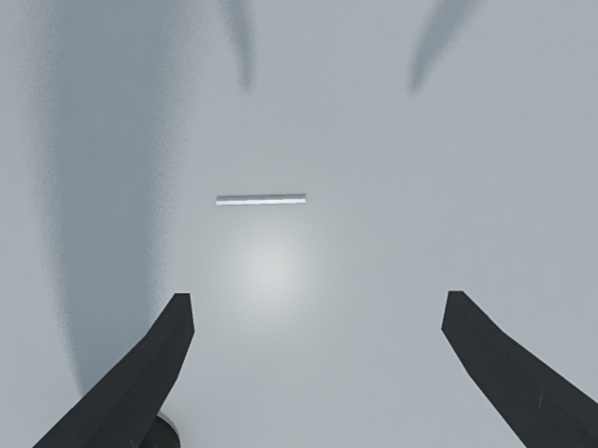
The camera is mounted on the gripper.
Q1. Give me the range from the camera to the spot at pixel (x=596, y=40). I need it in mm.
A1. Roughly 202 mm.

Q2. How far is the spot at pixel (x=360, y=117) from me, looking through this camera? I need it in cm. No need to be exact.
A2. The depth is 22 cm.

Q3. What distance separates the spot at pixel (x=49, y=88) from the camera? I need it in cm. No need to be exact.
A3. That's 21 cm.

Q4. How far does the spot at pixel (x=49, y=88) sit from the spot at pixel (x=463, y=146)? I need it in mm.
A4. Just about 252 mm.

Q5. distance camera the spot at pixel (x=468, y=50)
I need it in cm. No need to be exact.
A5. Its depth is about 20 cm.

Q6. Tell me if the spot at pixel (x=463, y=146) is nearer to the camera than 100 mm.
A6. no

